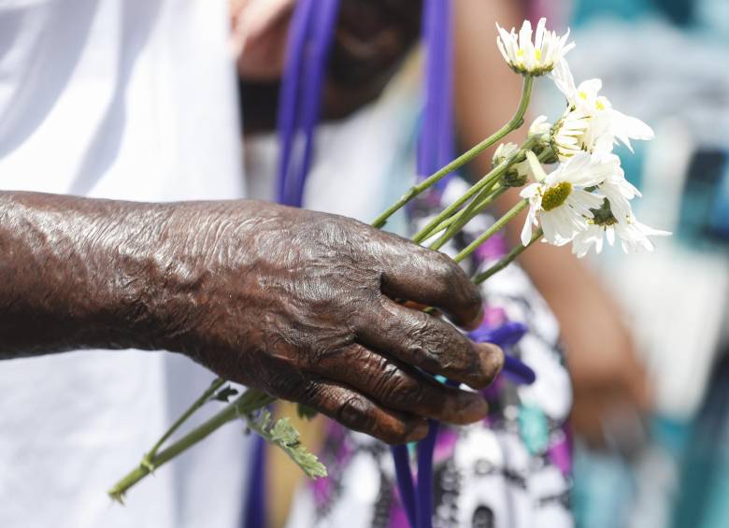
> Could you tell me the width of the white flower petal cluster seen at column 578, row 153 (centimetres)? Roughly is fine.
7 centimetres
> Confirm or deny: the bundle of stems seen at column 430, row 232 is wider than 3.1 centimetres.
Yes
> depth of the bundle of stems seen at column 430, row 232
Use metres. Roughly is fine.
0.70 metres, roughly.
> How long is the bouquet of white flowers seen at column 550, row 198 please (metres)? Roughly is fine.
It measures roughly 0.30 metres.
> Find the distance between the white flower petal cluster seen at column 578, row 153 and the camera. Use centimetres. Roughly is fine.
Estimated at 62 centimetres.
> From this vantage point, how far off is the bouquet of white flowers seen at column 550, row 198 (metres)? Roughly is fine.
The bouquet of white flowers seen at column 550, row 198 sits about 0.64 metres away.
